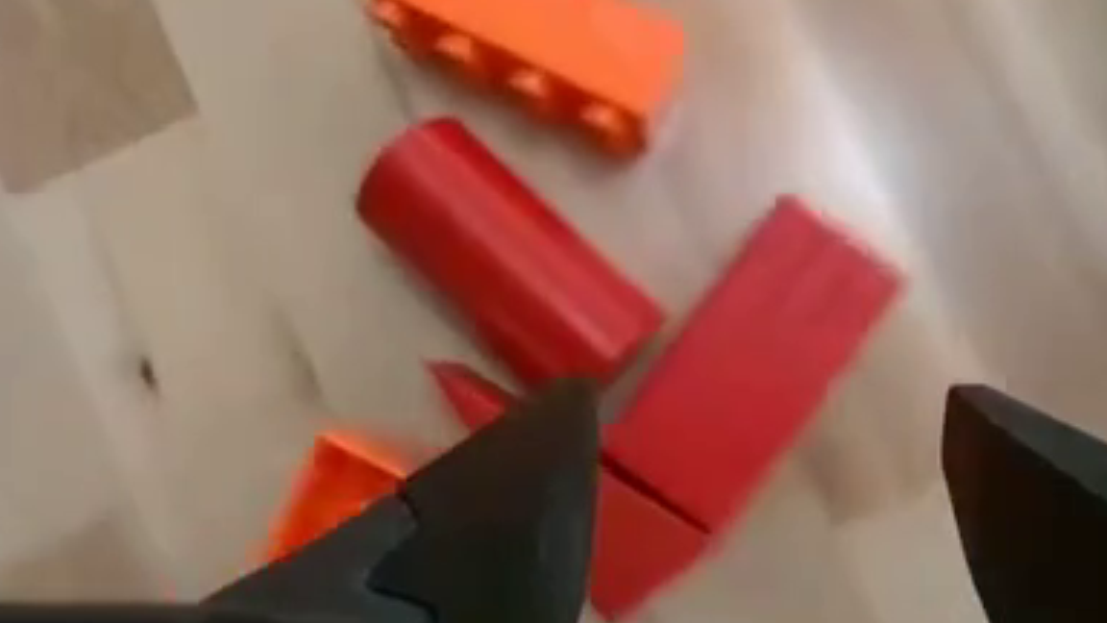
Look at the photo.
Is the width of the smooth red block @ (x=563, y=318) smaller than 0.54 inches?
A: No
B: Yes
A
Please state how far the orange block @ (x=474, y=4) has to travel left/right, up/down and forward/back, in directions relative to the camera, to get to the smooth red block @ (x=563, y=318).
A: right: 0.7 inches / up: 2.4 inches / back: 0.1 inches
B: right: 0.7 inches / down: 2.4 inches / back: 0.1 inches
B
